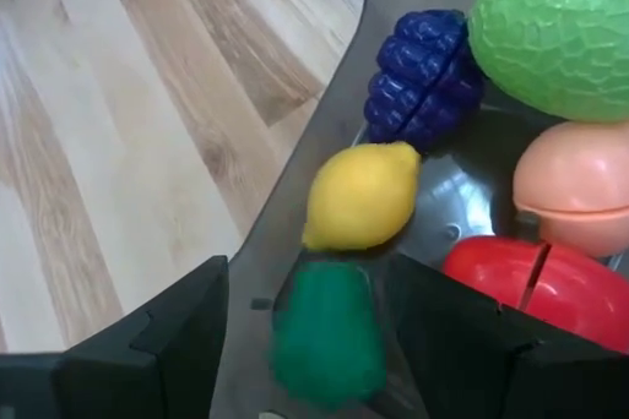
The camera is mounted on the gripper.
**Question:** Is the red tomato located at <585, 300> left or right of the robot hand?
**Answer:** My answer: right.

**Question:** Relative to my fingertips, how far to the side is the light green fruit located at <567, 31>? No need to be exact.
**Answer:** Approximately 8 cm to the right.

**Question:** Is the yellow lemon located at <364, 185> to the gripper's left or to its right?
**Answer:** Easy: right.

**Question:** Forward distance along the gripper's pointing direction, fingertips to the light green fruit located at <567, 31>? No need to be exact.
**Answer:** Estimated 4 cm.

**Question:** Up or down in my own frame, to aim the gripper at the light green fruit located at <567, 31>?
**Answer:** It's up in the gripper's frame.

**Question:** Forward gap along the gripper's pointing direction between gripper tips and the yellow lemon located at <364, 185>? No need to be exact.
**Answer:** 6 cm ahead.

